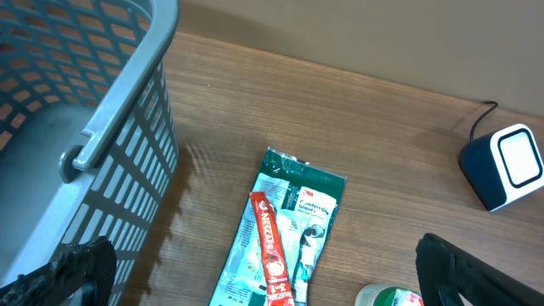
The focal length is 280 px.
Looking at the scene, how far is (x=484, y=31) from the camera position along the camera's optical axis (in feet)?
1.391

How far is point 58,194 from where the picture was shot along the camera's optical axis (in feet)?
0.524

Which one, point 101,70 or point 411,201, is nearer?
point 101,70

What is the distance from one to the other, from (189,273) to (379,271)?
27.8 centimetres

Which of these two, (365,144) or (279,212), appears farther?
(365,144)

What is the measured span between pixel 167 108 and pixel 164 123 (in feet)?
0.056

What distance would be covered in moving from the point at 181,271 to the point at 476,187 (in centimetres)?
49.9

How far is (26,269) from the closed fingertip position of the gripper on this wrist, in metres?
0.138

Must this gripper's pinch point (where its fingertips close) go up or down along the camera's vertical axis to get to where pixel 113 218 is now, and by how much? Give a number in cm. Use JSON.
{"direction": "down", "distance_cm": 2.2}

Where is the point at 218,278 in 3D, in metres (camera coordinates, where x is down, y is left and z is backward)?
(0.174, 0.076, -0.384)

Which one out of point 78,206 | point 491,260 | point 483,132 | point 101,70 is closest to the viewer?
point 78,206

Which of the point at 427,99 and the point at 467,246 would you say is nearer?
the point at 467,246

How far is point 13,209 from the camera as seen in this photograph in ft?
1.257

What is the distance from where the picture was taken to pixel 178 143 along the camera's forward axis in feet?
1.497

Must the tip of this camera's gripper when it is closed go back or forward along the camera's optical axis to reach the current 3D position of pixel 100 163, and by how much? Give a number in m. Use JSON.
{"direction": "forward", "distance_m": 0.072}

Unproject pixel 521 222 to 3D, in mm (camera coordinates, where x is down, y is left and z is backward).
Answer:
(118, -425, -467)

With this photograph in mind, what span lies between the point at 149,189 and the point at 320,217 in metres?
0.242

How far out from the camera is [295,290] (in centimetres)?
36.9

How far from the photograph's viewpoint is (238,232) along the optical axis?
1.304 feet

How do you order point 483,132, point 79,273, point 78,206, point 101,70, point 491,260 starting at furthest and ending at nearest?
point 483,132 > point 491,260 > point 101,70 > point 78,206 > point 79,273

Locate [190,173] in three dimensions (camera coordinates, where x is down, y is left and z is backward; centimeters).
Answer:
(3.2, 13.1, -43.8)

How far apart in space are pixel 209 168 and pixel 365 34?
0.349 metres

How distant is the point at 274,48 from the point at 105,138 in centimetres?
44.2

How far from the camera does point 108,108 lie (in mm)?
169

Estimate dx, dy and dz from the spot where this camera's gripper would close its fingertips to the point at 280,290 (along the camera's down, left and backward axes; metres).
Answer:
(0.138, -0.010, -0.250)

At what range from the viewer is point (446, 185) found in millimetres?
478

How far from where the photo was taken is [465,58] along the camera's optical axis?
474 millimetres
